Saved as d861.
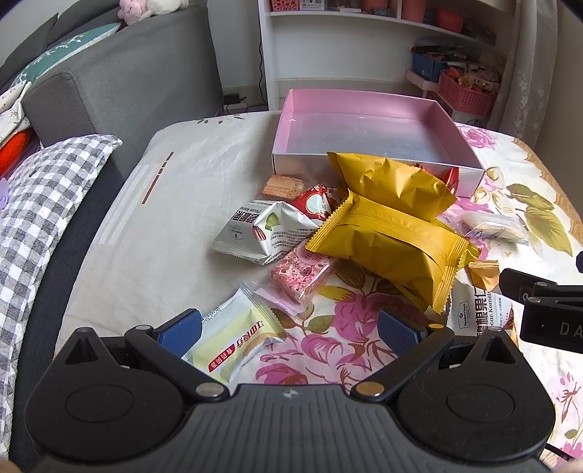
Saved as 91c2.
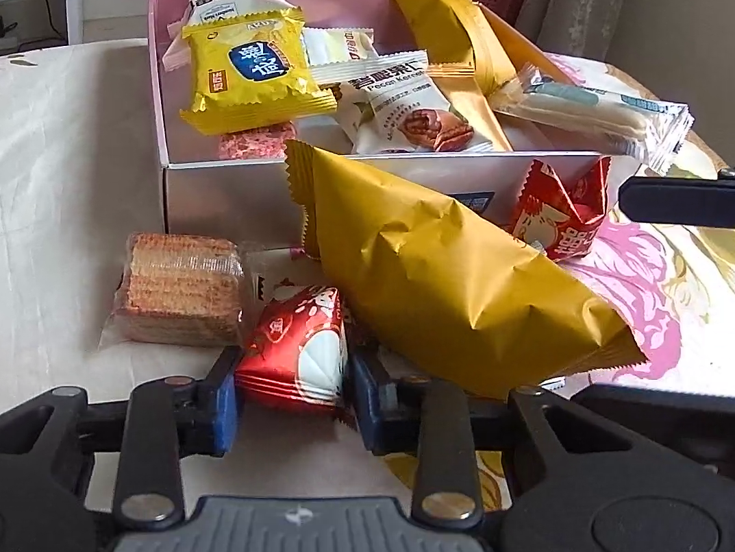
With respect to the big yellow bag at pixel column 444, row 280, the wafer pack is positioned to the left in the frame.
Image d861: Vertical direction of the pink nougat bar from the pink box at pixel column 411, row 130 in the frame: down
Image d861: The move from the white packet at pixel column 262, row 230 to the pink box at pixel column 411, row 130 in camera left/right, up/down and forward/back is 21.9 centimeters right, 17.6 centimeters up and 16.5 centimeters forward.
